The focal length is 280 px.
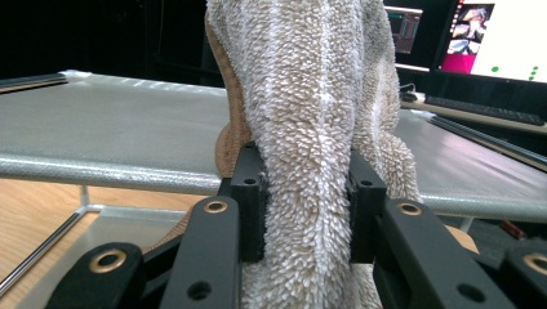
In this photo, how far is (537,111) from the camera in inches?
50.76

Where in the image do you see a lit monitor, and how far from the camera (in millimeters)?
(496, 39), 1226 millimeters

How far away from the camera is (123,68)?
4.720 feet

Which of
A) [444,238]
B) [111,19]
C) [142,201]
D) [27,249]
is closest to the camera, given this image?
[444,238]

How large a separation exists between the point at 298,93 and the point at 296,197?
3.3cm

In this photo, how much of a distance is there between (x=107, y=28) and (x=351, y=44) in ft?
5.12

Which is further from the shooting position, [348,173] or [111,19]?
[111,19]

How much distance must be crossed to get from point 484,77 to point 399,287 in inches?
62.86

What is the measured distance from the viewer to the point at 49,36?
1.09 meters

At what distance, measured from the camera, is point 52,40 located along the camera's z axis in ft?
3.63

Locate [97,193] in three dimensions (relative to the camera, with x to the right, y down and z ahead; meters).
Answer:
(-0.284, 0.064, 0.452)

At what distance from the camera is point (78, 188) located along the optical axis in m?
0.46

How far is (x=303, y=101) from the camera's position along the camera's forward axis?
9.0 centimetres

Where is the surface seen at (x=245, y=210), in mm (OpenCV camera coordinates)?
(-8, 16, 78)

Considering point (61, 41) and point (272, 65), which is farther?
point (61, 41)

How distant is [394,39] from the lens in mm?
1419

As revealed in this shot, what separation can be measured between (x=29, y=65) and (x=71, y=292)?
1.38m

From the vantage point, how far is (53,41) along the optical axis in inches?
43.83
